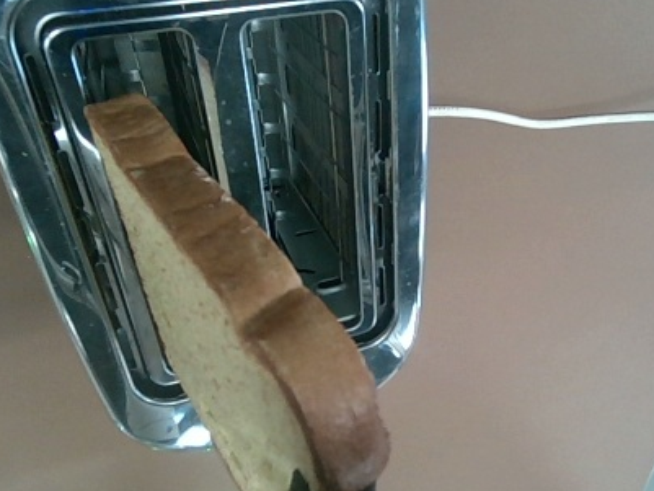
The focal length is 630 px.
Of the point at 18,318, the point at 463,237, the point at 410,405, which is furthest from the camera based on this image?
the point at 410,405

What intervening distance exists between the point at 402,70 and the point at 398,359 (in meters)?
0.143

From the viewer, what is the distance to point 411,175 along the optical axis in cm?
26.1

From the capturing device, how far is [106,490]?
1.774 ft

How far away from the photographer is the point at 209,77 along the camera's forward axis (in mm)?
222

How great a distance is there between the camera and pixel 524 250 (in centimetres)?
55.1

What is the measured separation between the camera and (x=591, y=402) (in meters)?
0.702

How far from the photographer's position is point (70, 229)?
22.9 cm

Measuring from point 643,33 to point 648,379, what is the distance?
0.425 metres

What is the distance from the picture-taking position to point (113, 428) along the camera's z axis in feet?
1.674

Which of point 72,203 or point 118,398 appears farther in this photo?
point 118,398

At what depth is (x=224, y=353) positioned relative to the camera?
0.536ft

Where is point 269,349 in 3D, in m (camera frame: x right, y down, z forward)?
(-0.013, 0.023, 0.142)

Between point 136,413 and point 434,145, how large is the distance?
0.961 feet

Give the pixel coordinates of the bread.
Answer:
(220,323)

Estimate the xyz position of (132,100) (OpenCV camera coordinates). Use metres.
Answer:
(-0.062, -0.046, 0.211)

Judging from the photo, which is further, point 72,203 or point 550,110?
point 550,110

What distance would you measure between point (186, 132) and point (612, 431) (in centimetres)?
69.0
